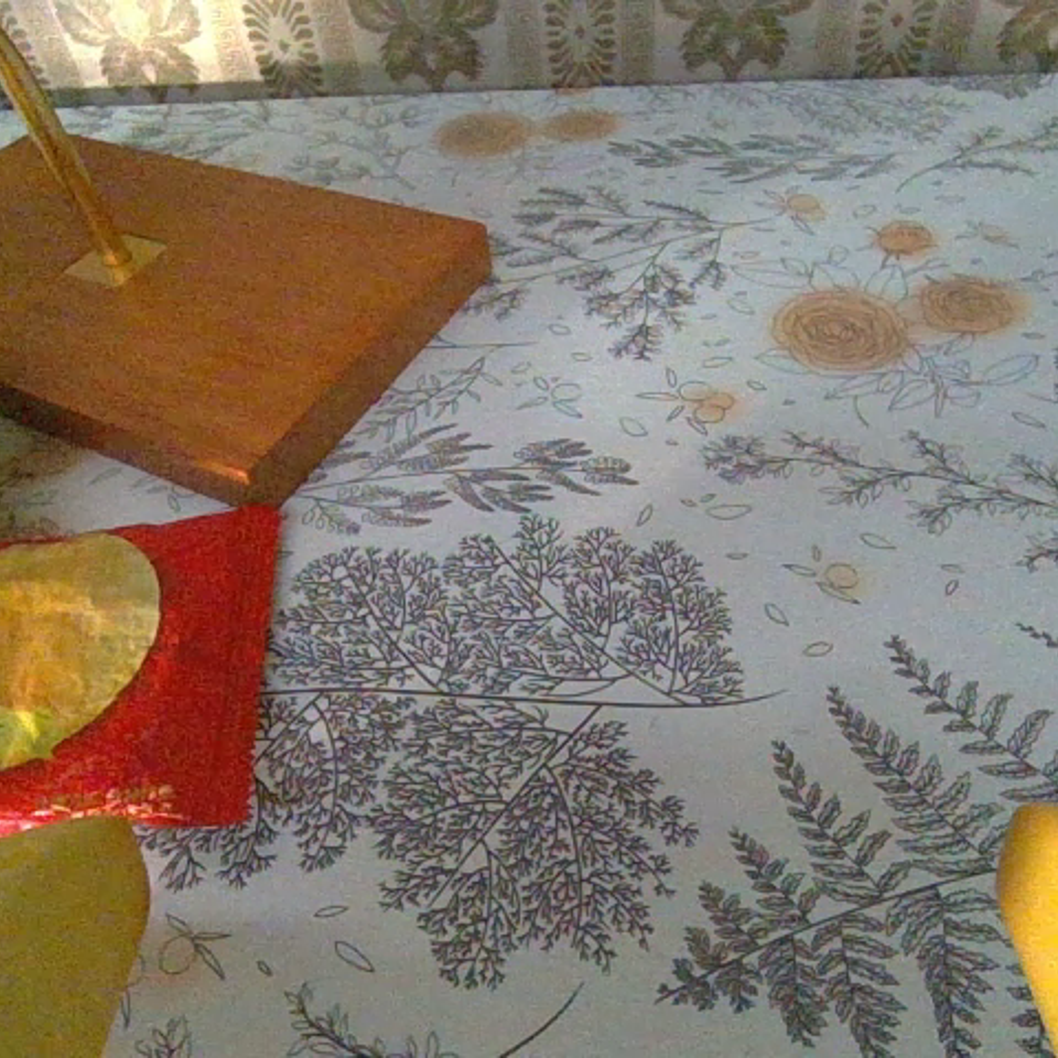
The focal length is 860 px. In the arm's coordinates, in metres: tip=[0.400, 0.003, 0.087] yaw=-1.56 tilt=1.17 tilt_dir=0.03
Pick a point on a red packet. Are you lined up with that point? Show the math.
Red packet: pixel (49, 684)
Going straight down, the gripper lands at: (597, 1015)
Gap right in the picture ≈ -0.109 m
Gap up in the picture ≈ 0.059 m
Picture right, in the arm's axes = (cos(yaw), sin(yaw)) = (cos(-1.56), sin(-1.56)) = (0.011, -1.000)
Picture up, in the arm's axes = (-sin(yaw), cos(yaw)) = (1.000, 0.011)
Move = gap right × picture right + gap up × picture up = -0.109 × (0.011, -1.000) + 0.059 × (1.000, 0.011) = (0.058, 0.110) m
Target = tip + move = (0.400, 0.003) + (0.058, 0.110) = (0.458, 0.113) m
Length of the move = √(0.058² + 0.110²) = 0.124 m
Lined up (within 0.02 m)? 0.124 ≥ 0.02, so no
